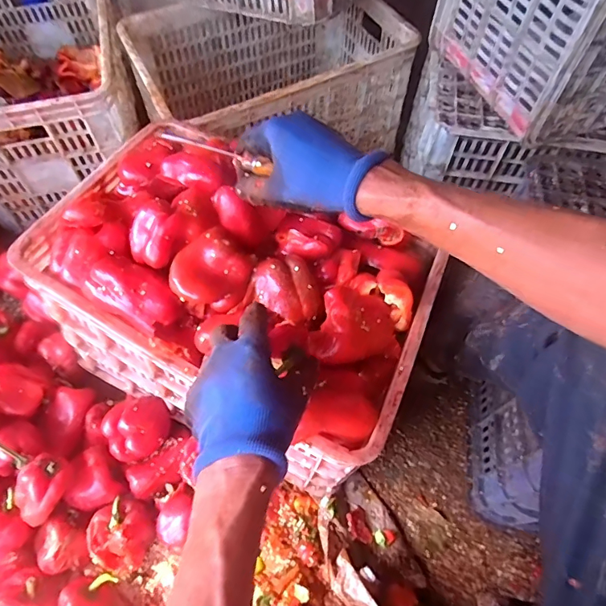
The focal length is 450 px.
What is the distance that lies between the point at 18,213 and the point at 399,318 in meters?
0.85

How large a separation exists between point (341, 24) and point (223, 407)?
1098 millimetres

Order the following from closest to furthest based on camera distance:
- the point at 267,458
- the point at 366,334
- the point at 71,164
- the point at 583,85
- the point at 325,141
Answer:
the point at 267,458 < the point at 325,141 < the point at 366,334 < the point at 583,85 < the point at 71,164

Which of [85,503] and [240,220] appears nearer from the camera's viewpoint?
[240,220]

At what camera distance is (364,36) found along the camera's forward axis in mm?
1055

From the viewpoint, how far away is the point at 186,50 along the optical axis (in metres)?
1.06

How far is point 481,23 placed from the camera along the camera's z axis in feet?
2.35

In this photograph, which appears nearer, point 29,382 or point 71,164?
point 29,382

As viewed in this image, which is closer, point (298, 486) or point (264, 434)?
point (264, 434)

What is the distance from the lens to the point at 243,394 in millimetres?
360

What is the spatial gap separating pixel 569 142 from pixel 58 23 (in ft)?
3.97

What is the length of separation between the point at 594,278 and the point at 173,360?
0.41 meters

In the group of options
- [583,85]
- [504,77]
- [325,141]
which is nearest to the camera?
[325,141]

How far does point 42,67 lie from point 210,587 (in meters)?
1.35

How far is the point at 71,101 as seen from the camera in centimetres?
84.7

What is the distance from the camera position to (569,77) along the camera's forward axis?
1.998ft

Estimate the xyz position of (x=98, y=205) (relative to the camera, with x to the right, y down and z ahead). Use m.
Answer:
(-0.249, -0.119, 0.550)

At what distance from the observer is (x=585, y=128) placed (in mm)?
736

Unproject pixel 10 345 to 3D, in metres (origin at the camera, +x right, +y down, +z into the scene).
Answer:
(-0.520, 0.075, 0.801)

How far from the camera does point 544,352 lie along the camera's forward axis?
1.355 ft

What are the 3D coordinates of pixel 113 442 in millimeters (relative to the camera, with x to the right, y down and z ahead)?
(-292, 215, 697)

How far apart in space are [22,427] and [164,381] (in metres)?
0.26

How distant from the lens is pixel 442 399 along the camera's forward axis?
0.82 meters
